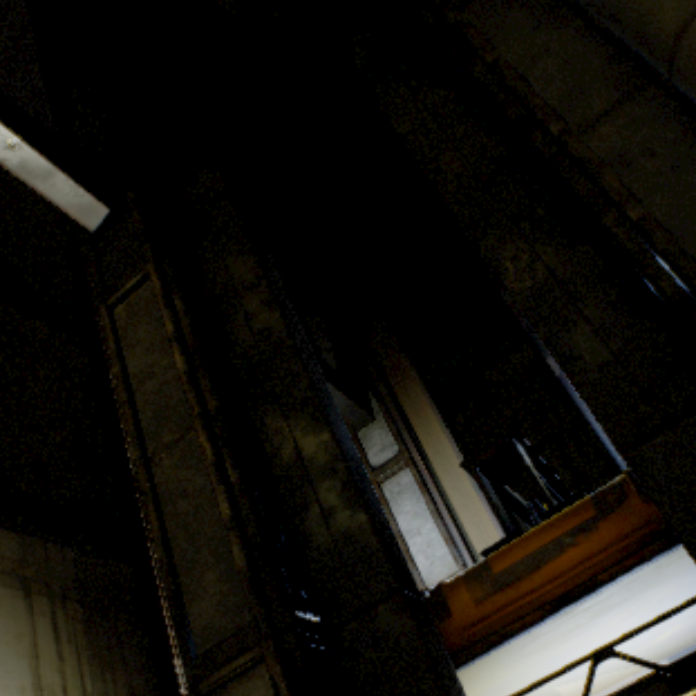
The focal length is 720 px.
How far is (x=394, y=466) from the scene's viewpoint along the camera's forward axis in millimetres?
8285

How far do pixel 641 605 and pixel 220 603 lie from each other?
2485 mm

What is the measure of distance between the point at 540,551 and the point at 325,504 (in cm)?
121

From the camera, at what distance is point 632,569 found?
11.1 ft

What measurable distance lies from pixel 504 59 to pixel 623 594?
3050mm

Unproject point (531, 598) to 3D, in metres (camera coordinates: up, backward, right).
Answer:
(-1.32, -3.54, 0.96)

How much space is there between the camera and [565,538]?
3614mm

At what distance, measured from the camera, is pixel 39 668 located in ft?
32.6

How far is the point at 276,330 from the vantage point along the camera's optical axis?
487 centimetres

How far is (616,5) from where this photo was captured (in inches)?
153

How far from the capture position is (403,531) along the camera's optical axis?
785cm

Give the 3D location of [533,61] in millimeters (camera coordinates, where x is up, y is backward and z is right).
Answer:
(1518, -4294, 1036)

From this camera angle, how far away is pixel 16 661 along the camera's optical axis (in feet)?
31.9

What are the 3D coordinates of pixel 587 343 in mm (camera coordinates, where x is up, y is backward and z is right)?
(-8, -3610, 1203)

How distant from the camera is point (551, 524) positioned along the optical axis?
3729 millimetres
